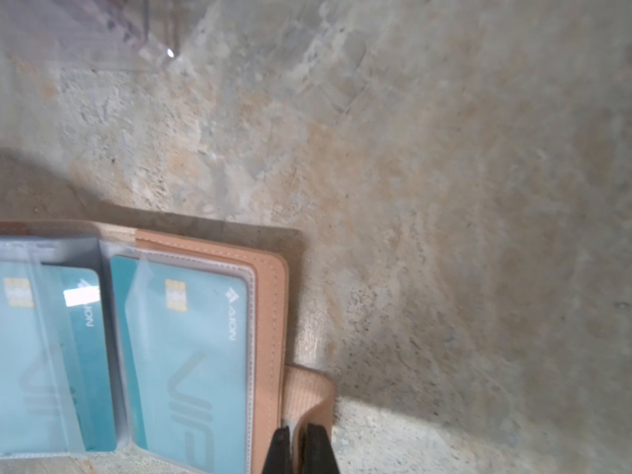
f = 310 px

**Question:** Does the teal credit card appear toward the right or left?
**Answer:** Left.

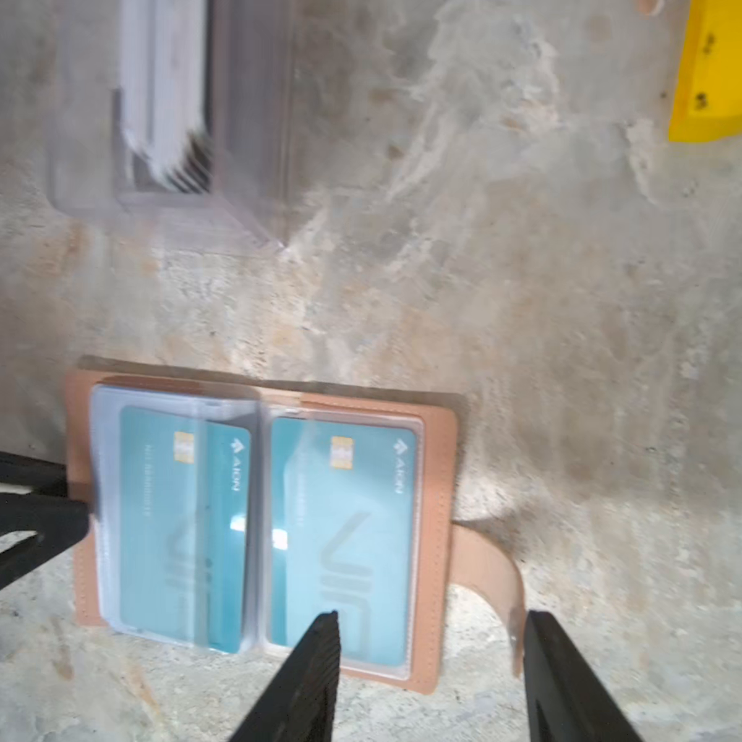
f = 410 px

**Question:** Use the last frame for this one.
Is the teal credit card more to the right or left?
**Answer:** Left.

